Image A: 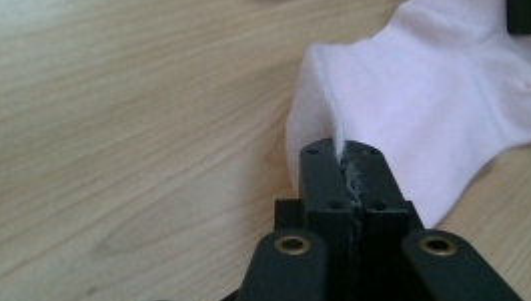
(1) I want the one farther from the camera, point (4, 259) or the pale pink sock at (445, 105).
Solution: The pale pink sock at (445, 105)
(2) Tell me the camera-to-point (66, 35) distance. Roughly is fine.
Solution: 15 cm
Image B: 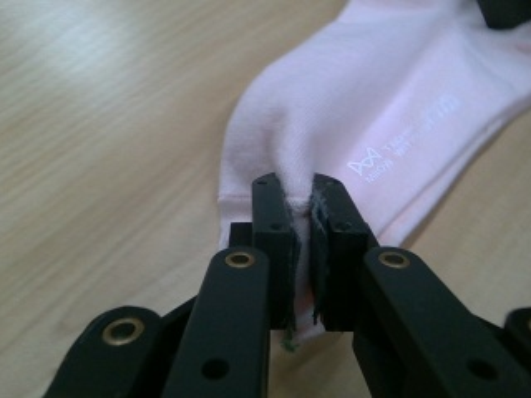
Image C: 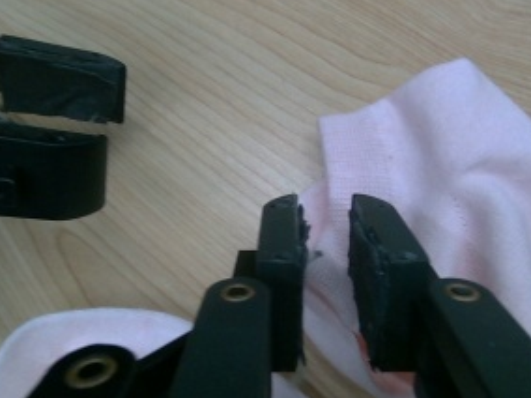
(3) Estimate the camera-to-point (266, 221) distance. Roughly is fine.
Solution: 9 cm
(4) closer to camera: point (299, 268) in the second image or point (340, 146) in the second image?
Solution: Point (299, 268) in the second image
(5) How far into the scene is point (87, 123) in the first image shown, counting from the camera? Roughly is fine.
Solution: 14 cm
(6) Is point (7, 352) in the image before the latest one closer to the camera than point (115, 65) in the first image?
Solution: Yep
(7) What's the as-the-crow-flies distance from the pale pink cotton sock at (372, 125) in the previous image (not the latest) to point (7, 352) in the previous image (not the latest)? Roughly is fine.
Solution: 13 cm
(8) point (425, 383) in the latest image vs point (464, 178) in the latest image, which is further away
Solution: Point (464, 178) in the latest image
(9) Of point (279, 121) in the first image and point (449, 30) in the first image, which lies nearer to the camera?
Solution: Point (279, 121) in the first image
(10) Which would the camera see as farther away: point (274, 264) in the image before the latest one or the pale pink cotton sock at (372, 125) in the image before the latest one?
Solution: The pale pink cotton sock at (372, 125) in the image before the latest one
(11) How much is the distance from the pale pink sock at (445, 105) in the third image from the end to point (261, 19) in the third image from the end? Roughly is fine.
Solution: 9 cm
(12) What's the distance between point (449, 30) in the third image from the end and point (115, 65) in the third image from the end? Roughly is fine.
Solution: 15 cm
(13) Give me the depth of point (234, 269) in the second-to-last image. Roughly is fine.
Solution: 7 cm
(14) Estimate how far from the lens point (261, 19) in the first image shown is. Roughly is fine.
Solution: 19 cm
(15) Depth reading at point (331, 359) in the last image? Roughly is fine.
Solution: 10 cm
